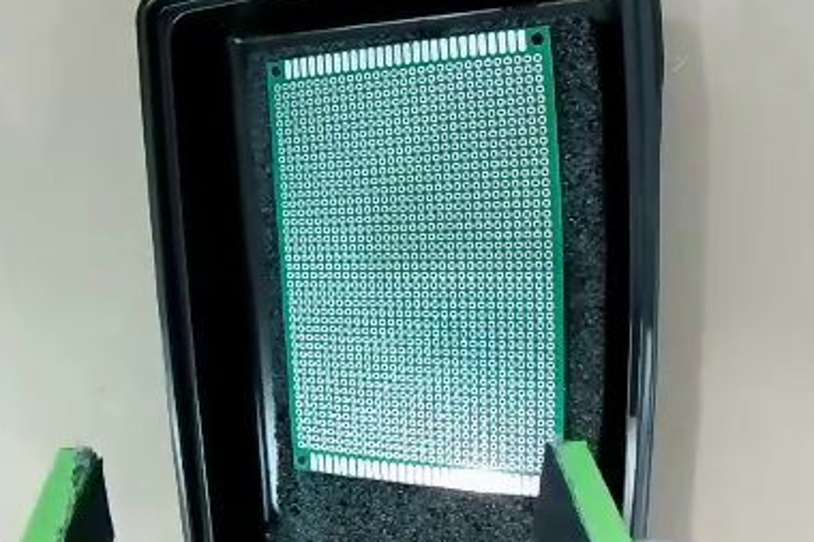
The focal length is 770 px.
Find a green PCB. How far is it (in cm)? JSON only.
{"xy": [414, 144], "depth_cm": 19.9}
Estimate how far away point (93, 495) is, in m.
0.128
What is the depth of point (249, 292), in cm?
23.0
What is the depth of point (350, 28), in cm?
20.4
